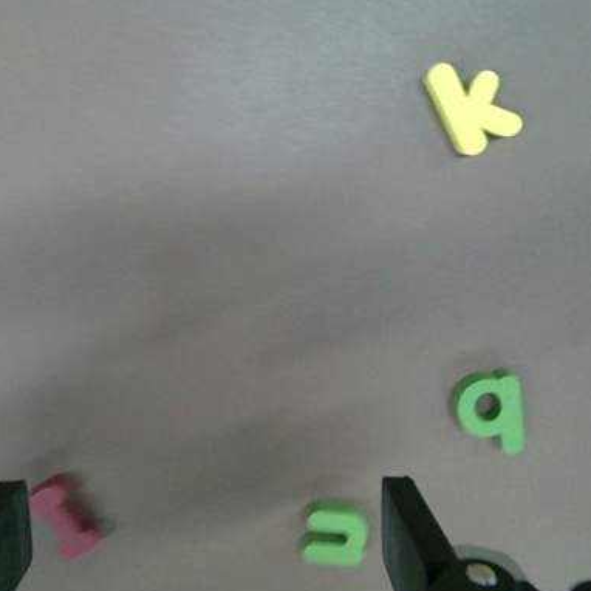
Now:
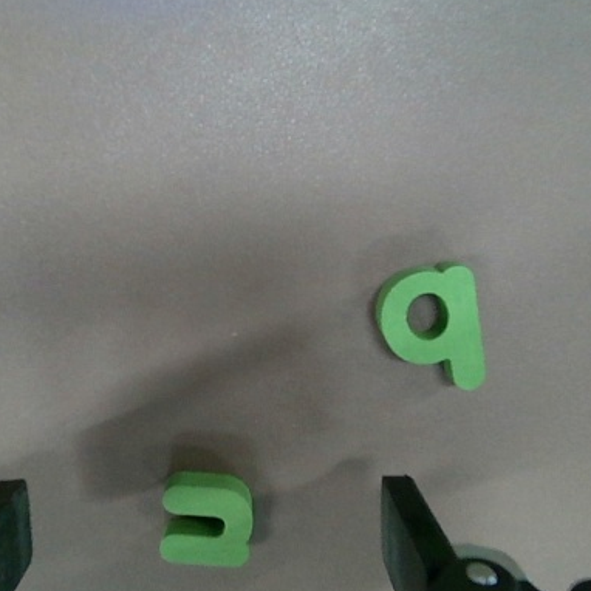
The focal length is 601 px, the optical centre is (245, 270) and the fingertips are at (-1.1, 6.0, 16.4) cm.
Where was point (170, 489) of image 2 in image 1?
[313, 514]
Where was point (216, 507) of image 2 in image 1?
[344, 527]
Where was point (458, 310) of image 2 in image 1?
[508, 403]
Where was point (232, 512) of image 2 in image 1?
[354, 530]
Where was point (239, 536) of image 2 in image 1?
[357, 545]
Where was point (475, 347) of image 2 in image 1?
[518, 426]
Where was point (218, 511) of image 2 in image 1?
[345, 529]
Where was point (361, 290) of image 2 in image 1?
[444, 386]
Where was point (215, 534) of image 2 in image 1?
[342, 544]
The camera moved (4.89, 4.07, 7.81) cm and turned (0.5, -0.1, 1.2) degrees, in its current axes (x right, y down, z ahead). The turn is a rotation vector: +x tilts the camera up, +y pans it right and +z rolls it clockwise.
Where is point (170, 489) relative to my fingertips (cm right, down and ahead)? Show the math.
Same point in image 1: (313, 514)
Lens distortion: small
With the camera's turn undone = (313, 514) rotated by (-0.5, 0.1, -1.2) degrees = (319, 519)
Parallax in x = 319 − 170 = 149 px
Pixels from centre = 319 − 245 = 74 px
Depth = (focal length × move right − pixels from centre × move ahead) ÷ parallax = (601 × 4.89 − 74 × 7.81) ÷ 149 = (2938.89 − 577.94) ÷ 149 = 2360.95 ÷ 149 = 15.8 cm
Right of the camera = (x − centre x) × depth ÷ focal length = (170 − 245) × 15.8 ÷ 601 = -2.0 cm
Down from the camera = (y − centre y) × depth ÷ focal length = (489 − 270) × 15.8 ÷ 601 = 5.8 cm
Offset = (right, down, depth) − fingertips = (-2.0, 5.8, 15.8) − (-1.1, 6.0, 16.4) = (-0.9, -0.2, -0.6) cm
Would closing now pinch that exact spot? yes
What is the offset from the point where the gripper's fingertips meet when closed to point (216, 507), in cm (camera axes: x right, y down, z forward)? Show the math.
Same point in image 1: (344, 527)
Lens distortion: small
With the camera's turn undone = (344, 527) rotated by (-0.5, 0.1, -1.2) degrees = (351, 531)
Parallax in x = 351 − 216 = 135 px
Pixels from centre = 351 − 245 = 106 px
Depth = (focal length × move right − pixels from centre × move ahead) ÷ parallax = (601 × 4.89 − 106 × 7.81) ÷ 135 = (2938.89 − 827.86) ÷ 135 = 2111.03 ÷ 135 = 15.6 cm
Right of the camera = (x − centre x) × depth ÷ focal length = (216 − 245) × 15.6 ÷ 601 = -0.8 cm
Down from the camera = (y − centre y) × depth ÷ focal length = (507 − 270) × 15.6 ÷ 601 = 6.2 cm
Offset = (right, down, depth) − fingertips = (-0.8, 6.2, 15.6) − (-1.1, 6.0, 16.4) = (0.3, 0.2, -0.8) cm
Would closing now pinch that exact spot? yes
